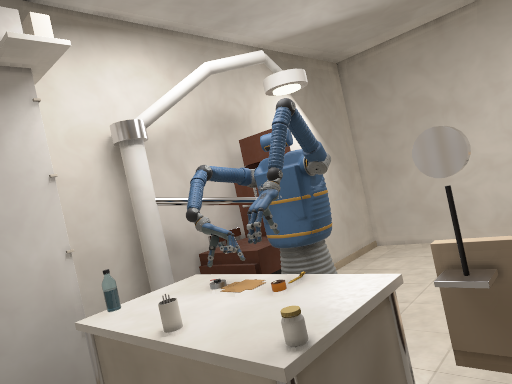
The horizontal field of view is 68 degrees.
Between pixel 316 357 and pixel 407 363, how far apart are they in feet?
2.212

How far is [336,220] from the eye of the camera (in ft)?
16.603

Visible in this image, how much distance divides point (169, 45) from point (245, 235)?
6.325ft

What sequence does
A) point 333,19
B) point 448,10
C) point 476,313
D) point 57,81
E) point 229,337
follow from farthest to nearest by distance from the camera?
point 448,10 → point 333,19 → point 57,81 → point 476,313 → point 229,337

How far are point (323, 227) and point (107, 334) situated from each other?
1363 millimetres

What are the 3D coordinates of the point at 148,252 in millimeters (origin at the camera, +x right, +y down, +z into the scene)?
(-791, 445, 2770)

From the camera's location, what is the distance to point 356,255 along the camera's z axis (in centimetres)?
521.8

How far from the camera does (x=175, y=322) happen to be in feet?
4.790

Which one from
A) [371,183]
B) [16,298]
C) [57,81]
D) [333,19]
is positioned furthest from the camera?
[371,183]

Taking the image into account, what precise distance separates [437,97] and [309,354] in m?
4.697

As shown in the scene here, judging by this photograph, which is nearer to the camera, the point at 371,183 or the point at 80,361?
the point at 80,361

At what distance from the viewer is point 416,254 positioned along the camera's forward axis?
475.0 centimetres

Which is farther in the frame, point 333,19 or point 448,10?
point 448,10

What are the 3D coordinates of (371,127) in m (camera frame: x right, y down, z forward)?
(1.689, -0.943, 5.507)

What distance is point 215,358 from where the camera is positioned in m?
1.167

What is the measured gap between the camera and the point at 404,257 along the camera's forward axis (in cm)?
473.1

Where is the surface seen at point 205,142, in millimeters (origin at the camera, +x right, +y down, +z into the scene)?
(-484, -474, 3605)

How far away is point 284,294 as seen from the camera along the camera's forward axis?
63.96 inches

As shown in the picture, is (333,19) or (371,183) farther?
(371,183)

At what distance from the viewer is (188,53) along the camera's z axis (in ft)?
11.882

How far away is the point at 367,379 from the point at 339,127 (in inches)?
179.02

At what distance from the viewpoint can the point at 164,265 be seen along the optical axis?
279.3 cm

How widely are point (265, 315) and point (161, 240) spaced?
1.589 m
